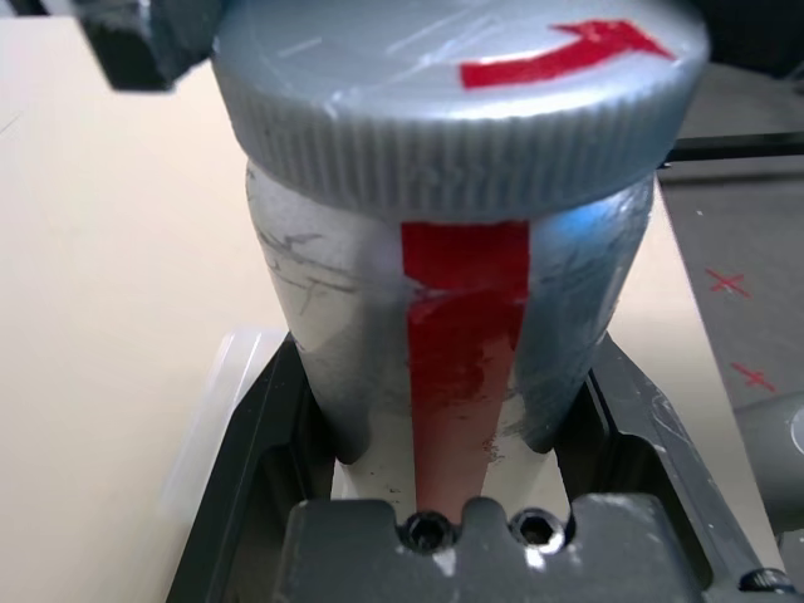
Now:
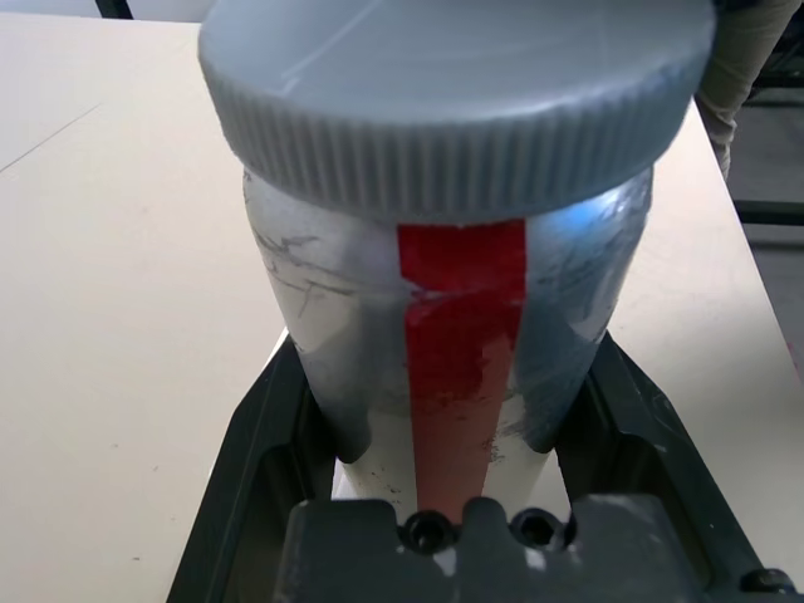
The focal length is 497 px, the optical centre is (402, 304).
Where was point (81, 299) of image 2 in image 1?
[9, 332]
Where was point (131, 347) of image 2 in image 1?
[67, 377]
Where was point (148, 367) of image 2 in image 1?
[88, 396]
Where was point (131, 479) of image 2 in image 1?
[79, 515]
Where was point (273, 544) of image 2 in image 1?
on the gripper
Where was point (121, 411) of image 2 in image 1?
[63, 446]
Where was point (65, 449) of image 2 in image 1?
[8, 493]
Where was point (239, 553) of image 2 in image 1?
on the gripper
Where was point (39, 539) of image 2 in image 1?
out of view
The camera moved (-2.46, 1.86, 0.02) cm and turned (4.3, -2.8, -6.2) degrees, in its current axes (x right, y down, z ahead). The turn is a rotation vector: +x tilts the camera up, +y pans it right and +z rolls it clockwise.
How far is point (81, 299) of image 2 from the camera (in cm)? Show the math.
Match in image 1: (9, 332)
Lens distortion: small
Without the rotation = (9, 332) rotated by (-4.3, 2.8, 6.2) degrees = (43, 328)
Parallax in x = 43 - 81 = -38 px
Pixels from centre = 43 - 402 = -359 px
Depth = (focal length × move right - pixels from centre × move ahead) / parallax = (497 × (-2.46) - (-359) × 0.02) / (-38) = (-1222.62 - (-7.18)) / (-38) = -1215.44 / (-38) = 32.0 cm
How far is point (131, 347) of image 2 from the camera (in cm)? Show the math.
Match in image 1: (67, 377)
Lens distortion: small
Without the rotation = (67, 377) rotated by (-4.3, 2.8, 6.2) degrees = (90, 378)
Parallax in x = 90 - 131 = -41 px
Pixels from centre = 90 - 402 = -312 px
Depth = (focal length × move right - pixels from centre × move ahead) / parallax = (497 × (-2.46) - (-312) × 0.02) / (-41) = (-1222.62 - (-6.24)) / (-41) = -1216.38 / (-41) = 29.7 cm
